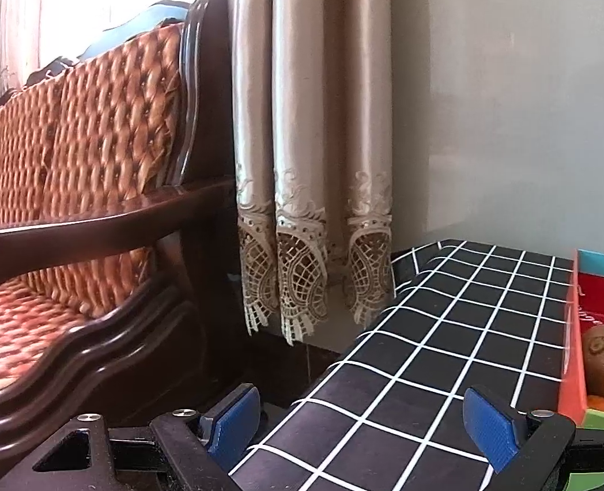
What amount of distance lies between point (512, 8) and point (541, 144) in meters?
0.19

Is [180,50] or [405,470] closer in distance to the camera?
[405,470]

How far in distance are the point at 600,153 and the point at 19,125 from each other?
1312mm

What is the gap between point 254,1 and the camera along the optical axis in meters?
0.47

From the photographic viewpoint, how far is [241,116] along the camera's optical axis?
51.5 centimetres

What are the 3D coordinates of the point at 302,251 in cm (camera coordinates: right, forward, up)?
(0.1, 53.0, -0.7)

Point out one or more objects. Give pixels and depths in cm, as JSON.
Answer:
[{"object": "table", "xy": [421, 352], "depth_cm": 28.8}]

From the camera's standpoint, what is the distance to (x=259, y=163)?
0.53 meters

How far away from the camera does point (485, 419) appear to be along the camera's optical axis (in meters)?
0.11

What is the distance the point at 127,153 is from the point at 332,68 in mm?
355

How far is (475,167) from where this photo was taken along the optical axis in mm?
539

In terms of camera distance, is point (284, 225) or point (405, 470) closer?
point (405, 470)

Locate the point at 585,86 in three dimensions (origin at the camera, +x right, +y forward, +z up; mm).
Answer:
(343, 428, 211)

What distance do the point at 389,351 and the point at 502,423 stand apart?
197mm

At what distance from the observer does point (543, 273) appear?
16.43 inches

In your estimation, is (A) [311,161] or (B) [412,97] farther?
(B) [412,97]

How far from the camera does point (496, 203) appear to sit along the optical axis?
1.754 ft

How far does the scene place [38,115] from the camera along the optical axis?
910 millimetres
